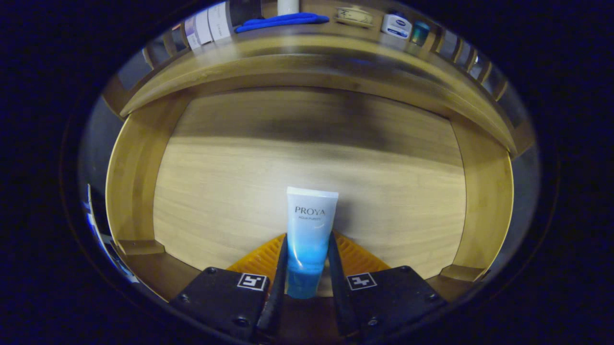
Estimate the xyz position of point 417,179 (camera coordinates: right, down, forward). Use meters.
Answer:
(0.141, 0.009, 0.171)

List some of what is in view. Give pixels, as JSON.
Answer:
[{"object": "open drawer", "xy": [134, 192]}]

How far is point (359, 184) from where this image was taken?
16.7 centimetres

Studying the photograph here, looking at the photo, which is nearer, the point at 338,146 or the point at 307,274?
the point at 307,274

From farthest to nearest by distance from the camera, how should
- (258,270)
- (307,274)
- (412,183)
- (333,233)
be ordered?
(412,183)
(333,233)
(307,274)
(258,270)

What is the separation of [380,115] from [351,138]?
0.070 meters

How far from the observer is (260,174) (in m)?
0.168

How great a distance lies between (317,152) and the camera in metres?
0.176

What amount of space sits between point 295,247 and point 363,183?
106mm

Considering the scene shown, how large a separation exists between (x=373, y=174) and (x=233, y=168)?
16.5 centimetres

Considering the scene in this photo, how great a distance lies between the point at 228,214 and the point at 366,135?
20.1 cm

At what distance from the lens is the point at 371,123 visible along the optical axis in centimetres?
18.7

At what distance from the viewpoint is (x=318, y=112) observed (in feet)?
0.615

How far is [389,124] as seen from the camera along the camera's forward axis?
188 mm

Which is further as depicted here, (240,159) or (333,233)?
(240,159)

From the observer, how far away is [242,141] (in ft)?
0.580

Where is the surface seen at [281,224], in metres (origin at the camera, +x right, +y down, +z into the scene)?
(-0.032, 0.061, 0.153)

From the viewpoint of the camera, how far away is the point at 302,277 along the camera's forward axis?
0.107 m
